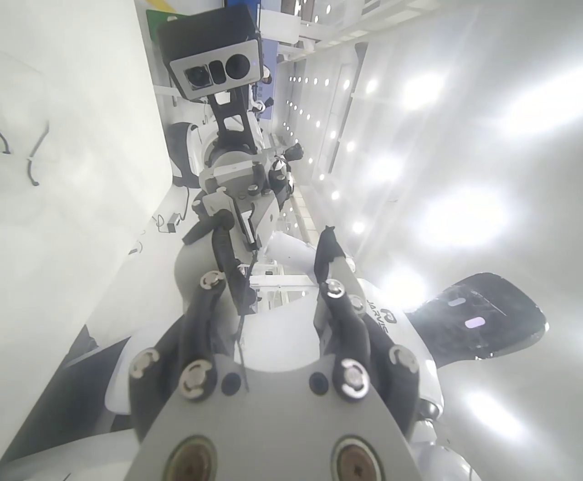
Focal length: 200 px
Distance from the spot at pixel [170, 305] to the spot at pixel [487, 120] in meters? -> Going straight from the spot at pixel [487, 120] to the spot at pixel [170, 305] covers 5.30 metres.
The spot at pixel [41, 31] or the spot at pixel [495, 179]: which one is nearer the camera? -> Checking the spot at pixel [41, 31] against the spot at pixel [495, 179], the one with less depth is the spot at pixel [41, 31].
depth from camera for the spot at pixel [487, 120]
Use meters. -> From where the picture was taken, the spot at pixel [487, 120] is about 3.24 metres away.
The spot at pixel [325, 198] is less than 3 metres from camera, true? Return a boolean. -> False
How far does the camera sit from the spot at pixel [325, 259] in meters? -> From where the picture was taken, the spot at pixel [325, 259] is about 0.11 metres away.
